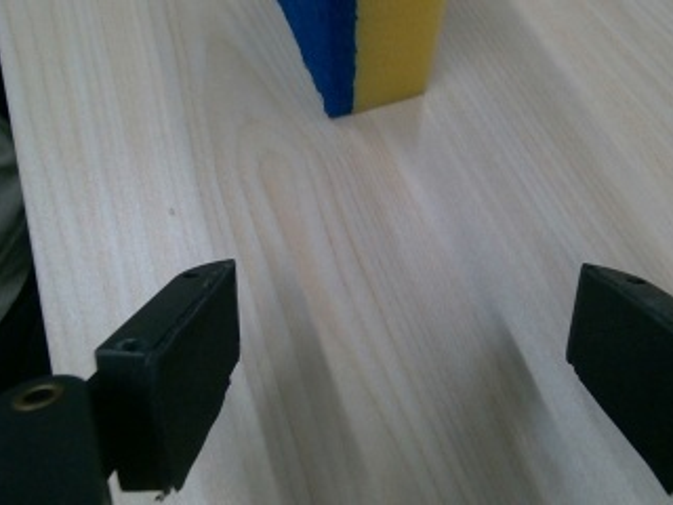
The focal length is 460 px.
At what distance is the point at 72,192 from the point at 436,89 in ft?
0.381

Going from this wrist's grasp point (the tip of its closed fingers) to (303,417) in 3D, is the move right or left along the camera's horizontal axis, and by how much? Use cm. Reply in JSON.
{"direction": "left", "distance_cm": 2.2}

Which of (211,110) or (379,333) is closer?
(379,333)

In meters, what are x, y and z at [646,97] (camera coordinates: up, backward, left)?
(0.051, -0.144, -0.102)

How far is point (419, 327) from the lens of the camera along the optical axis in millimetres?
120

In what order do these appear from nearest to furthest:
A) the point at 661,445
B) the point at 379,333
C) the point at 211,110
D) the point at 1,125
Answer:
the point at 661,445, the point at 379,333, the point at 211,110, the point at 1,125

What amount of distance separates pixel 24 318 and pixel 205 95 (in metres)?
0.156

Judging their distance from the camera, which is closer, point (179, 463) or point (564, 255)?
point (179, 463)

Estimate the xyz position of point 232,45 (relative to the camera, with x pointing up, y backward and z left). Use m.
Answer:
(0.071, -0.157, 0.035)

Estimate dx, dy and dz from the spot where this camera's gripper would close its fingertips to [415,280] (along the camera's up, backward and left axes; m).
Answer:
(-0.001, -0.013, -0.007)

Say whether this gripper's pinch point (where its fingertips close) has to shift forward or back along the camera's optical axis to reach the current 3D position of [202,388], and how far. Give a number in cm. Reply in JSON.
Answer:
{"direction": "back", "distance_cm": 3.5}

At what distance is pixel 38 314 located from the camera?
23.0 centimetres

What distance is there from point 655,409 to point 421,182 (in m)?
0.084

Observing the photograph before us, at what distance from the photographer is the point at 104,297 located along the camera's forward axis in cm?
12.6

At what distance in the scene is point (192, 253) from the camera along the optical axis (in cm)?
13.0

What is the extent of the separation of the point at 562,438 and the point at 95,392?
0.337 ft

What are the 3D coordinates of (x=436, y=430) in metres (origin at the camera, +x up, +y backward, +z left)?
(-0.044, -0.111, -0.025)

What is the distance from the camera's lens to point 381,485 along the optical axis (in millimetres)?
107

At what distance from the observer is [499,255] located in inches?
4.98

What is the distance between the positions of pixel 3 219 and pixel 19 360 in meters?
0.074

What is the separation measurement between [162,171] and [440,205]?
8.3cm

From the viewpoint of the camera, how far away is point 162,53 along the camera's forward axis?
0.513ft

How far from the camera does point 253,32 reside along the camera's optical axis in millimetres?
159

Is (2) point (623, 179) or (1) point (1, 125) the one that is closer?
(2) point (623, 179)

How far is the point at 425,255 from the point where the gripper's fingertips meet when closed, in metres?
0.020

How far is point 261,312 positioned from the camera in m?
0.123

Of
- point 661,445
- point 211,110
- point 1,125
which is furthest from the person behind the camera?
point 1,125
